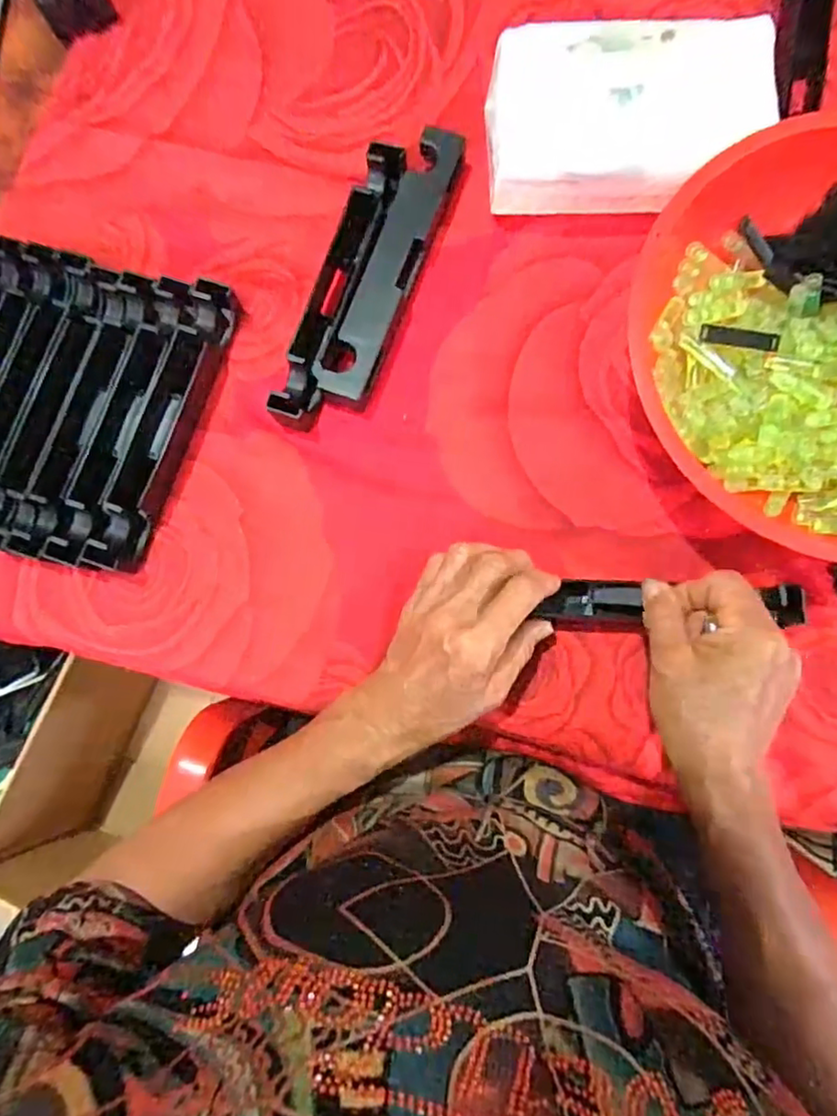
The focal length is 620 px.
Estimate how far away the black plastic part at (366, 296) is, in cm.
40.6
